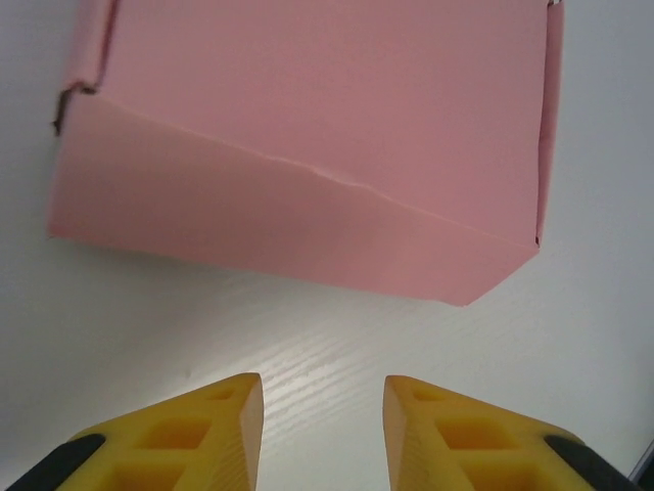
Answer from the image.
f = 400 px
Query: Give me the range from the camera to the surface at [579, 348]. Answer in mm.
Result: The surface at [579, 348] lies at roughly 271 millimetres from the camera.
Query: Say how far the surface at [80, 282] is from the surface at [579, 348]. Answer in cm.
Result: As the crow flies, the surface at [80, 282] to the surface at [579, 348] is 29.8 centimetres.
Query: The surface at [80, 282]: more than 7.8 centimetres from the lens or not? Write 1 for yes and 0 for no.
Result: 1
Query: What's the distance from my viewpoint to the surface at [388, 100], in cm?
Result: The distance between the lens and the surface at [388, 100] is 10.8 centimetres.
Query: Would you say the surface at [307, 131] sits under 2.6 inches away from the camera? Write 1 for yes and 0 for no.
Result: 0
